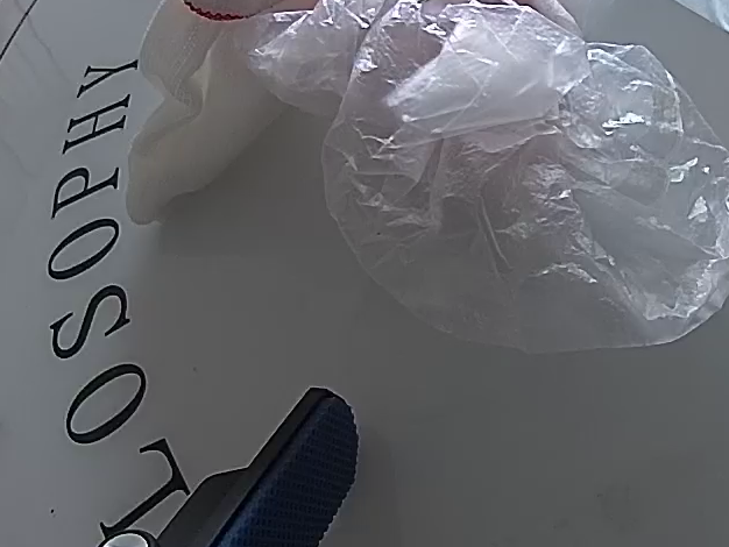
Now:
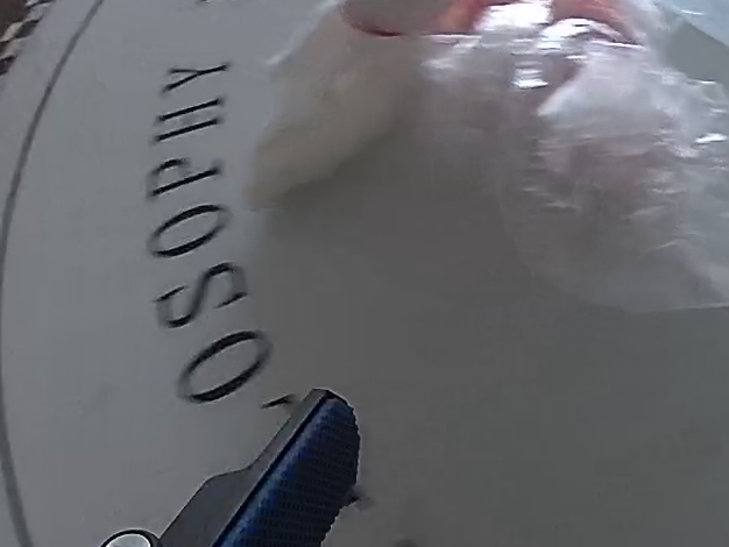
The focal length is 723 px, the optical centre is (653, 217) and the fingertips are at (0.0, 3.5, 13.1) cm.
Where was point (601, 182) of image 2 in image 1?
[467, 188]
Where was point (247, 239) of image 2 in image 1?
[133, 257]
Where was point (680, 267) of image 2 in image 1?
[582, 293]
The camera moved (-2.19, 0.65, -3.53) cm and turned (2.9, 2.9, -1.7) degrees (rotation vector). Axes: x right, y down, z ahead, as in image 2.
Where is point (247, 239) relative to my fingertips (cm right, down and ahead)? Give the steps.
Match in image 1: (133, 257)
Lens distortion: too large to triangulate
Estimated depth ≈ 16.0 cm
Right of the camera ≈ -10.1 cm
Down from the camera ≈ 0.5 cm
From the fingertips = (right, down, depth) - fingertips = (-10.1, 0.5, 16.0) - (0.0, 3.5, 13.1) = (-10.1, -3.0, 2.9) cm
Between the fingers? no
